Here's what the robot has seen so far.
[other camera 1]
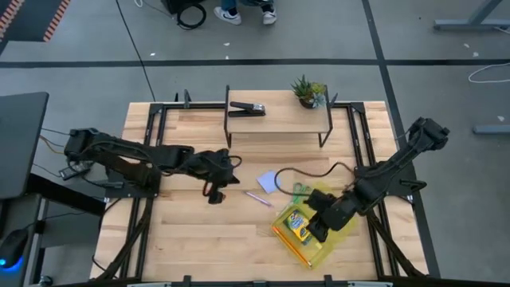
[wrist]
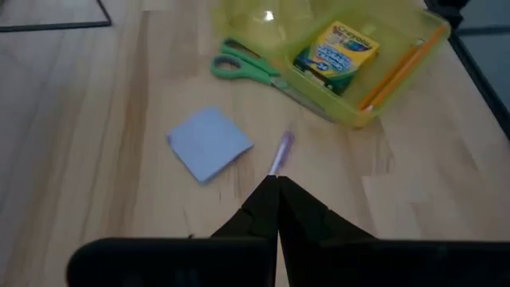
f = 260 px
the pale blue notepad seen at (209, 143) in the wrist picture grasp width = 7.7 cm.
